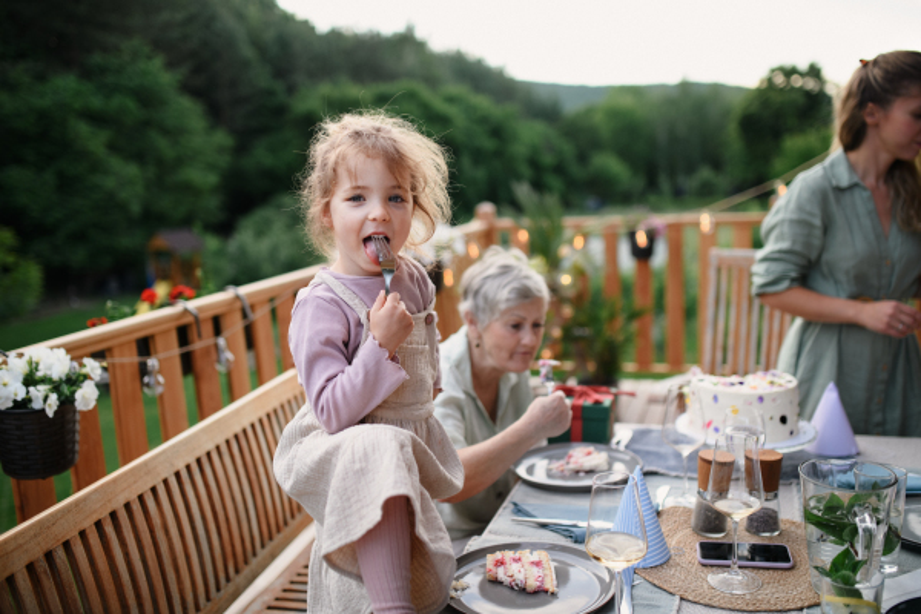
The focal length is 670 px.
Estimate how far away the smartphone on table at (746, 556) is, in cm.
118.4
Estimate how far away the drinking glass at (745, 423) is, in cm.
131.9
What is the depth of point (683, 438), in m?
1.557
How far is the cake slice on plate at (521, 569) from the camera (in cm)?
115.0
